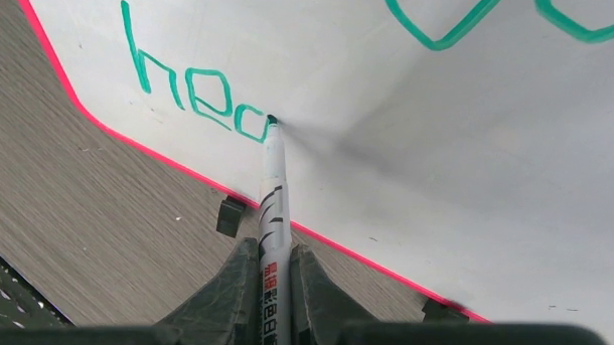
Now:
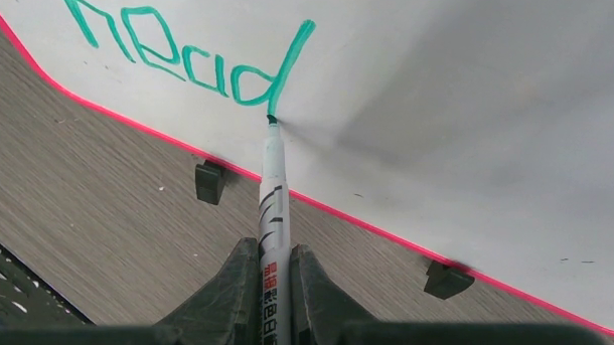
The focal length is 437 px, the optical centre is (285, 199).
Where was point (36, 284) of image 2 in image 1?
[41, 304]
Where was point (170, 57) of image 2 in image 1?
[222, 110]
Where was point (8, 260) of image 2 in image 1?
[14, 279]
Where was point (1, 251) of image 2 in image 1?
[8, 271]
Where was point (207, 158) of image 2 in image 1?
[230, 194]
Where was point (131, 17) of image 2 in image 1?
[195, 76]
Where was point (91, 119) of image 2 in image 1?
[115, 149]
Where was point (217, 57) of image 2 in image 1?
[268, 115]
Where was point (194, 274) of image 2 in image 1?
hidden
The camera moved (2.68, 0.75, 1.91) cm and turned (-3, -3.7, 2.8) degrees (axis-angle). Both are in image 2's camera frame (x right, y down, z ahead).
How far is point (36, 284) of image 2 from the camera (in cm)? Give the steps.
Match in image 1: (41, 304)
Lens distortion: small
Corrected for the turn = (41, 304) rotated by (3, 3.7, -2.8) degrees = (84, 288)
Shift in x = 84 - 36 = 48 px
Pixels from centre = 84 - 285 = -201 px
Depth = (focal length * move right - pixels from centre * move ahead) / shift = (437 * 2.68 - (-201) * 1.91) / 48 = (1171.16 - (-383.91)) / 48 = 1555.07 / 48 = 32.4 cm
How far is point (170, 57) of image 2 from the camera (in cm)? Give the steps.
Match in image 1: (222, 110)
Lens distortion: small
Corrected for the turn = (222, 110) rotated by (3, 3.7, -2.8) degrees = (245, 89)
Shift in x = 245 - 170 = 75 px
Pixels from centre = 245 - 285 = -40 px
Depth = (focal length * move right - pixels from centre * move ahead) / shift = (437 * 2.68 - (-40) * 1.91) / 75 = (1171.16 - (-76.4)) / 75 = 1247.56 / 75 = 16.6 cm
